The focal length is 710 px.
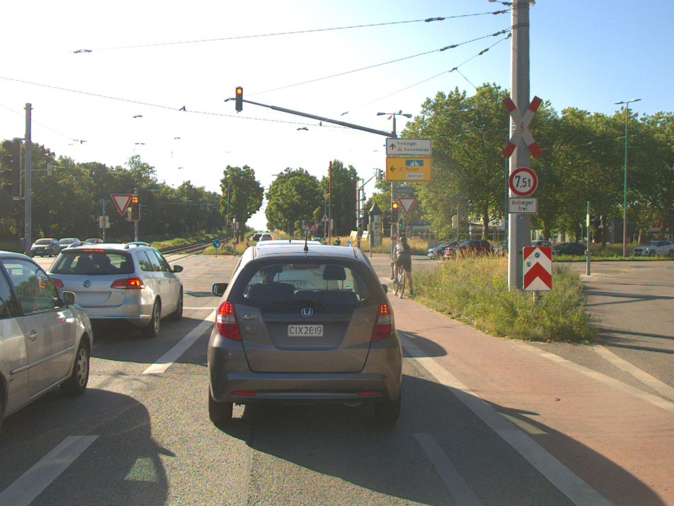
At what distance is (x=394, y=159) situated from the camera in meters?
30.1

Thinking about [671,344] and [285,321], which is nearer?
[285,321]

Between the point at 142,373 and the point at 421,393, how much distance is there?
3.29m

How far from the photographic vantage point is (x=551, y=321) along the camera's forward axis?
1241cm

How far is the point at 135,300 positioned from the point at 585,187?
7697cm

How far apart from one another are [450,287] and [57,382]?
37.1ft

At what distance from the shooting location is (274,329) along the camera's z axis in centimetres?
566

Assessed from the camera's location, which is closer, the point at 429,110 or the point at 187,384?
the point at 187,384

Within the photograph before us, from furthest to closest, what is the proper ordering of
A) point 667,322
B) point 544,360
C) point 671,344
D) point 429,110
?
1. point 429,110
2. point 667,322
3. point 671,344
4. point 544,360

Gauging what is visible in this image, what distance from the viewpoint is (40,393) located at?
5821 mm

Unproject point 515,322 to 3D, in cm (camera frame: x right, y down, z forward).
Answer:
(322, 120, 1302)

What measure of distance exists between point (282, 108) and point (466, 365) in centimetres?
1980

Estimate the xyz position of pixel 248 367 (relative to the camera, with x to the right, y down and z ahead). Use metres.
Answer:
(-0.71, 0.88, 5.72)

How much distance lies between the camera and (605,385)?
8.17m

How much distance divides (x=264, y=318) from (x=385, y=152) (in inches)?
971

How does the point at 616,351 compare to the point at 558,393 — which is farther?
the point at 616,351

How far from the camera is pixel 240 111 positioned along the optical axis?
26480 millimetres

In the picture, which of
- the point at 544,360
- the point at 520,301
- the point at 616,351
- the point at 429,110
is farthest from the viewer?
the point at 429,110

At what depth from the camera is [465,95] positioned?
3154 inches

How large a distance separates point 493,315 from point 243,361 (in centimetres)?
844

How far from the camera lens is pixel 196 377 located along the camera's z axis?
26.8ft

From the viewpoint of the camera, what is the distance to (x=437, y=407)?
700cm

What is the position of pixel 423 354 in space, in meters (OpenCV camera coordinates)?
(1.23, 1.39, 10.23)
